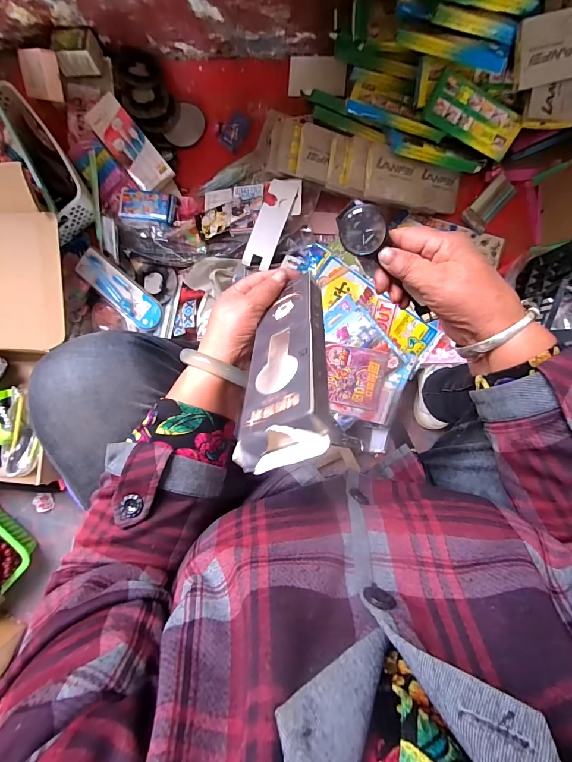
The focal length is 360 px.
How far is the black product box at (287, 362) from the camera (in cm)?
28.6
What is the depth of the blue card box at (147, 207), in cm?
73.7
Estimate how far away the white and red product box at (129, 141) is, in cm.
74.2
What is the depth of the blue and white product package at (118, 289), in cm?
75.8
